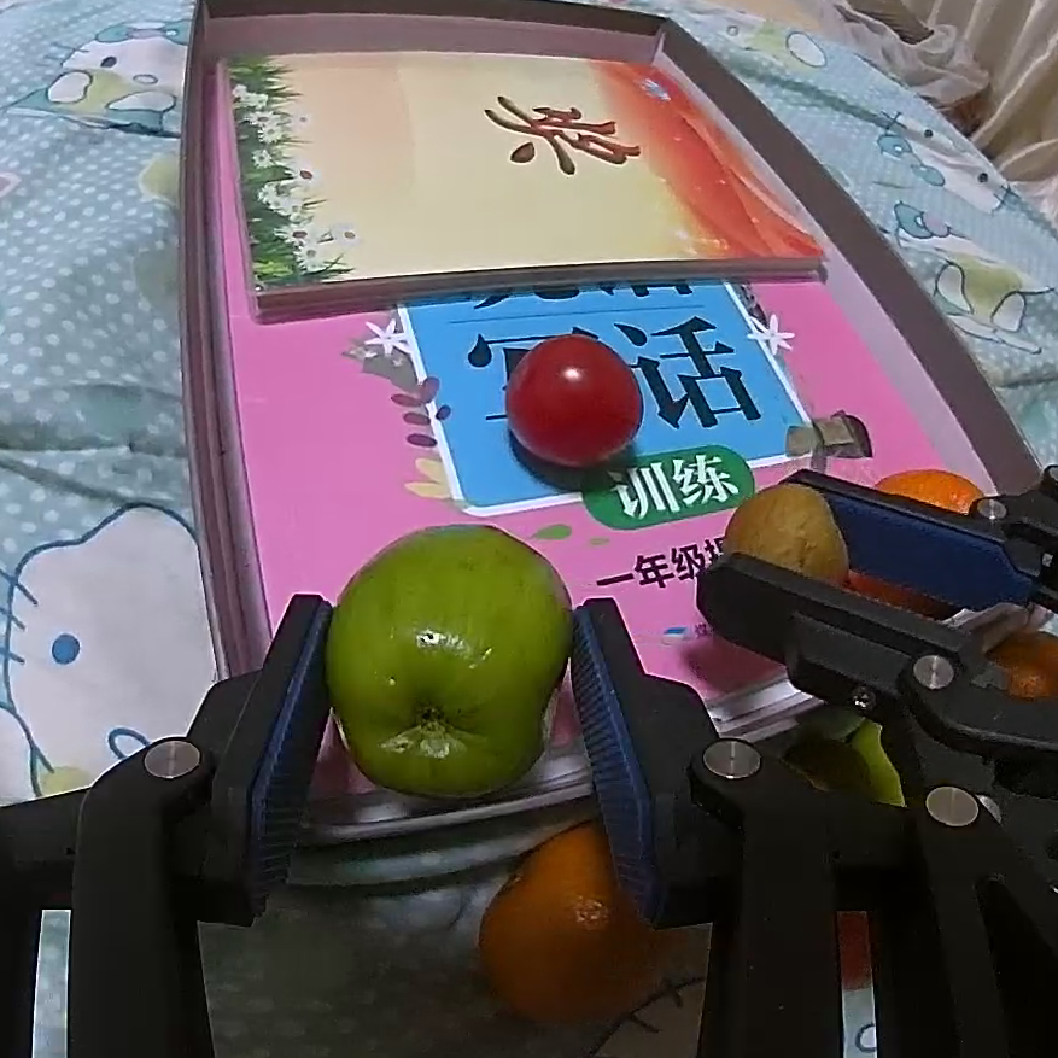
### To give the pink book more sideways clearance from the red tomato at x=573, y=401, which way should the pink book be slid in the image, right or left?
left

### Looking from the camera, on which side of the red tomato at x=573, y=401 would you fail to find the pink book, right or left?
right

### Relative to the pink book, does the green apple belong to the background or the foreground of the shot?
the foreground

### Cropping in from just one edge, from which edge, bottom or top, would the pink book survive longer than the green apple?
bottom

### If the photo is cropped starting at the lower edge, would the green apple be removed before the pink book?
yes

